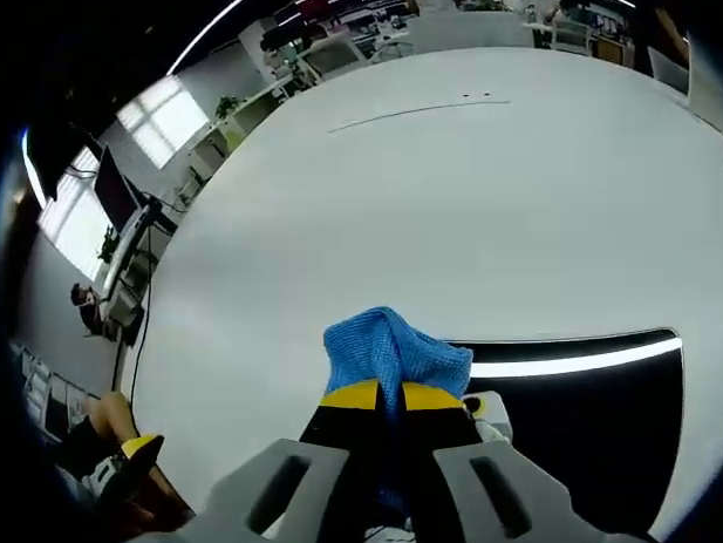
i need the depth for the white table seen at (481, 187)
Use centimetres. Round it.
=> 19 cm
Checking: how far is the white table seen at (481, 187) from the cloth seen at (393, 351)? Use centimetres. Round it.
=> 17 cm
From this vantage point, how far off is the surface at (530, 257)? Use centimetres. Round it.
=> 14 cm
Compare the surface at (307, 135) with the cloth seen at (393, 351): which one is closer to the camera?
=> The cloth seen at (393, 351)
